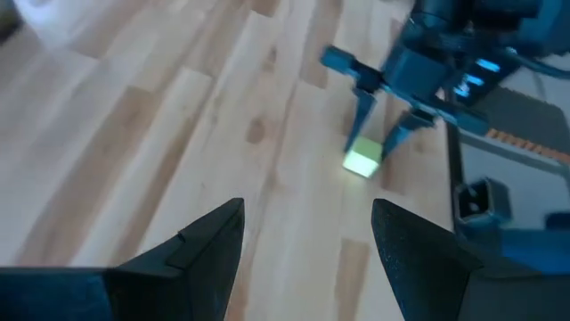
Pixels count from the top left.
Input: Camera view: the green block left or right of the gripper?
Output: right
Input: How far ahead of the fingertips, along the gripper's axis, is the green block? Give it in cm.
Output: 20.3
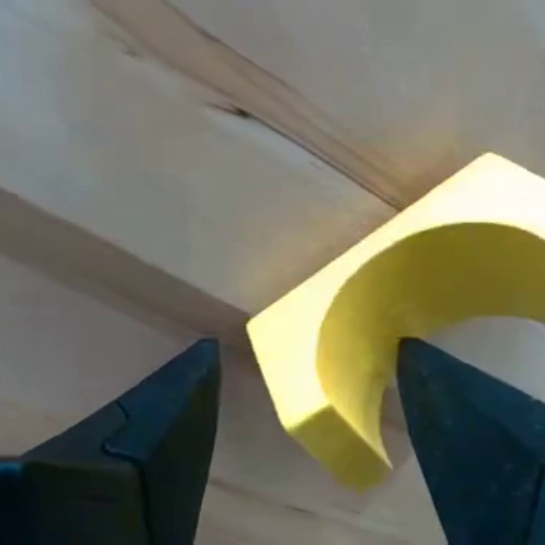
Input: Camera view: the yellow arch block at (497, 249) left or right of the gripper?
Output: right
